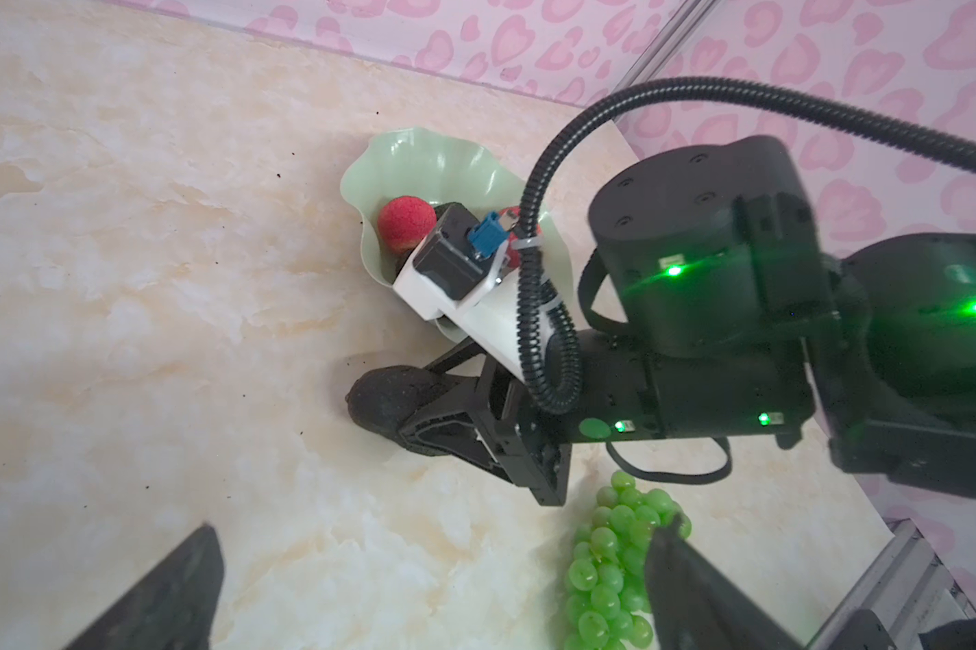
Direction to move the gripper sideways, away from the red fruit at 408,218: right.
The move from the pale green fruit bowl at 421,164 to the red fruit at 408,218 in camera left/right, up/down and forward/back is 10 mm left, 59 mm down and 61 mm back.
